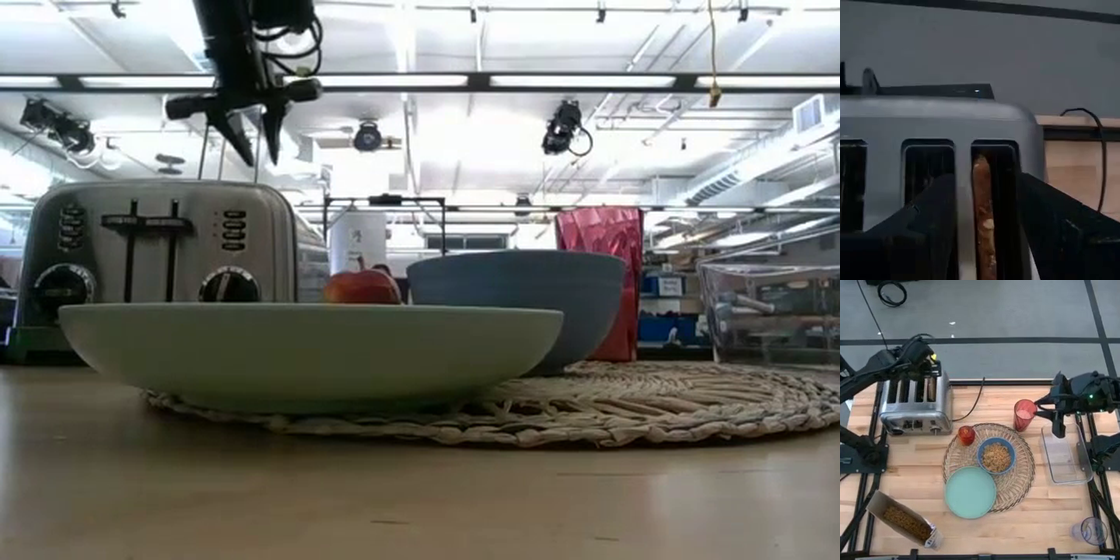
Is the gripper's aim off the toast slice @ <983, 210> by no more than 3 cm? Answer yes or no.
no

